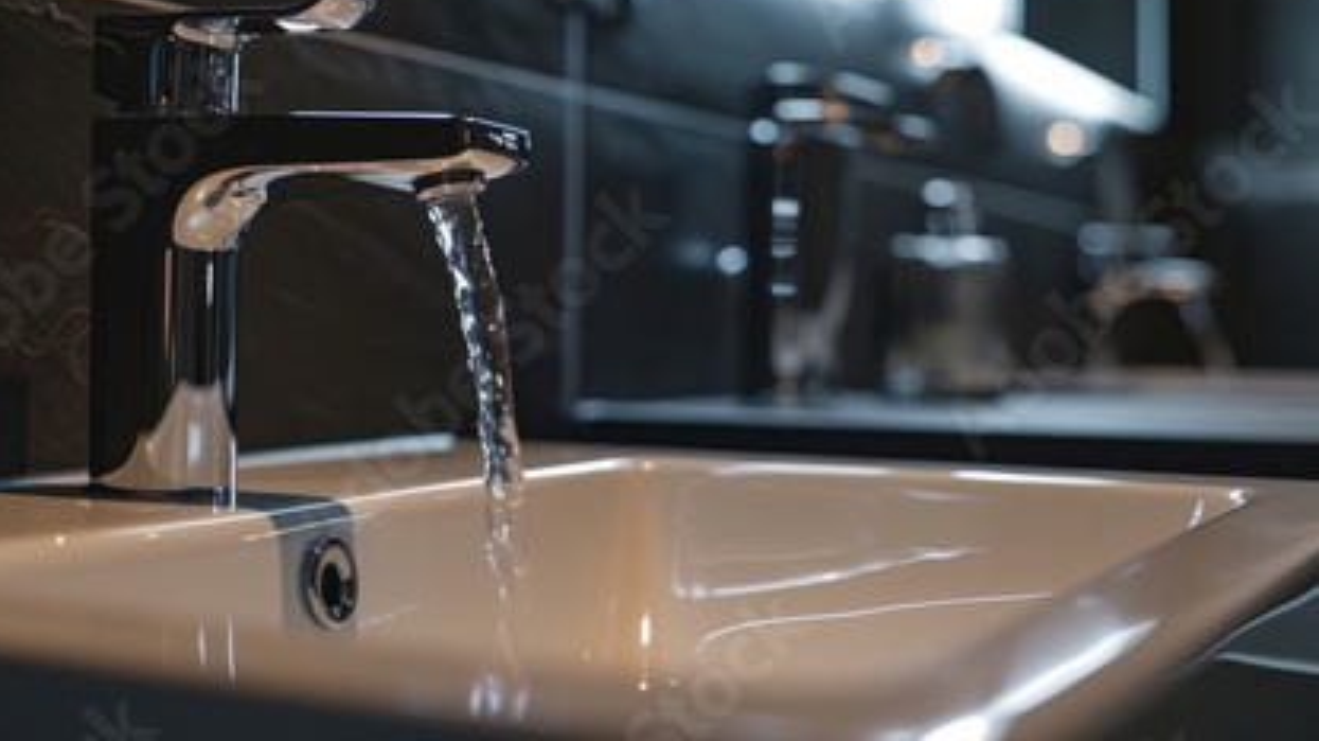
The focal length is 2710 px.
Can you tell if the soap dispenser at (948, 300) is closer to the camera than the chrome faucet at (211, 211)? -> No
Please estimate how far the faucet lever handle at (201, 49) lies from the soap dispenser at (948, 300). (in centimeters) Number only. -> 74.2
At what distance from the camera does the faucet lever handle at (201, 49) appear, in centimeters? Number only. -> 90.2
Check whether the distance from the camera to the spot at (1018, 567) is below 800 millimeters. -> No
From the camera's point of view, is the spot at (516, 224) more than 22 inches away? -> Yes
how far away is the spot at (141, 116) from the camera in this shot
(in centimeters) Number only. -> 90.5
